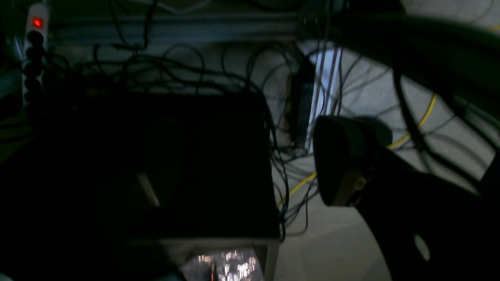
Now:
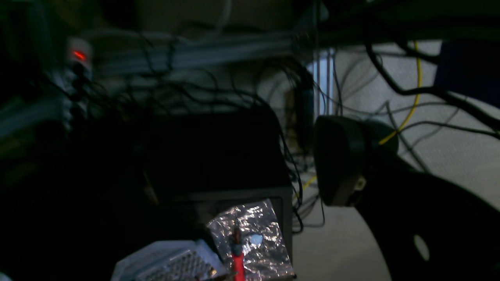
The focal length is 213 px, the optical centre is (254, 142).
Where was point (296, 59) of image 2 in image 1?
[299, 46]
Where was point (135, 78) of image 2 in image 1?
[105, 48]
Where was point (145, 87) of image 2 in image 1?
[117, 60]
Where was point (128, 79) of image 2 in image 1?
[96, 49]
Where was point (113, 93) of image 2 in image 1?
[76, 64]
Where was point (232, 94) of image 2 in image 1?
[221, 76]
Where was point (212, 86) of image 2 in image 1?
[199, 65]
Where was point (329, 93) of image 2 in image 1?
[330, 88]
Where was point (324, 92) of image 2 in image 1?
[325, 85]
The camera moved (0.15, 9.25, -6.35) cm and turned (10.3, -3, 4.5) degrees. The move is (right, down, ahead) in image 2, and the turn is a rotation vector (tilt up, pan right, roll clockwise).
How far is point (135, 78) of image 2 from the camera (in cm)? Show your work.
Match in image 1: (105, 48)
Lens distortion: small
With the camera's turn undone = (105, 48) rotated by (-10.3, 3, -4.5) degrees = (124, 103)
Disparity in y = 103 − 78 = 25 px
Pixels from centre = 103 − 142 = -39 px
Depth = (focal length × move down − pixels from centre × move ahead) ÷ disparity = (213 × 9.25 − (-39) × (-6.35)) ÷ 25 = (1970.25 − 247.65) ÷ 25 = 1722.6 ÷ 25 = 68.9 cm
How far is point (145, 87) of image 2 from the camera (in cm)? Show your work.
Match in image 1: (117, 60)
Lens distortion: small
With the camera's turn undone = (117, 60) rotated by (-10.3, 3, -4.5) degrees = (134, 113)
Disparity in y = 113 − 87 = 26 px
Pixels from centre = 113 − 142 = -29 px
Depth = (focal length × move down − pixels from centre × move ahead) ÷ disparity = (213 × 9.25 − (-29) × (-6.35)) ÷ 26 = (1970.25 − 184.15) ÷ 26 = 1786.1 ÷ 26 = 68.7 cm
